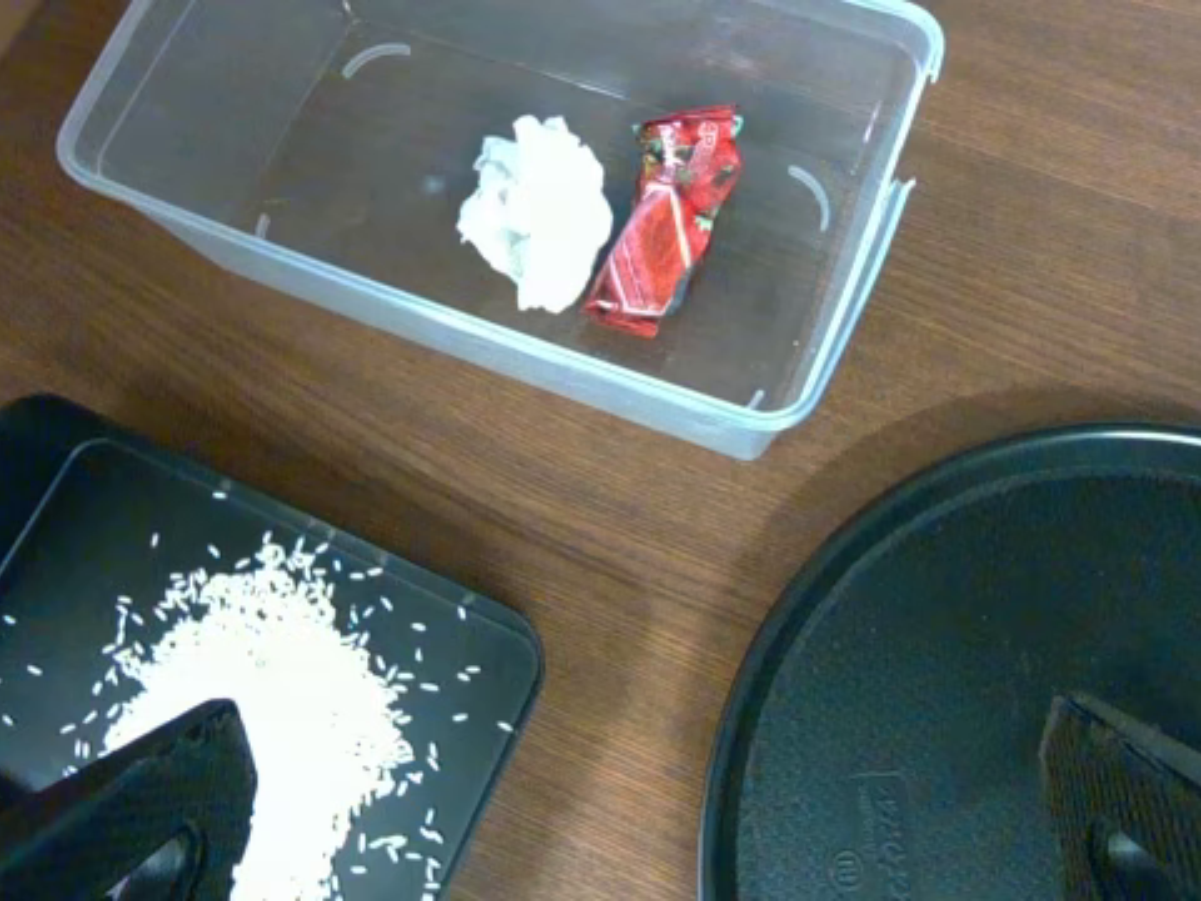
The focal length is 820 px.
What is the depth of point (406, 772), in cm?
34.3
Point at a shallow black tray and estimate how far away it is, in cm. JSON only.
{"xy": [1154, 566], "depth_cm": 35.2}
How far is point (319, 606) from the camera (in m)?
0.361
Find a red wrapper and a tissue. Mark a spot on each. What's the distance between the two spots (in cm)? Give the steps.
Red wrapper: at (686, 138), depth ~ 38.9 cm
Tissue: at (536, 211), depth ~ 36.9 cm
Offset across the image ~ 8.0 cm
Depth offset = 38.9 - 36.9 = 2.0 cm
Straight-line distance = sqrt(offset across the image**2 + depth offset**2) = sqrt(8.0**2 + 2.0**2) = 8.2 cm
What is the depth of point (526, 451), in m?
0.381
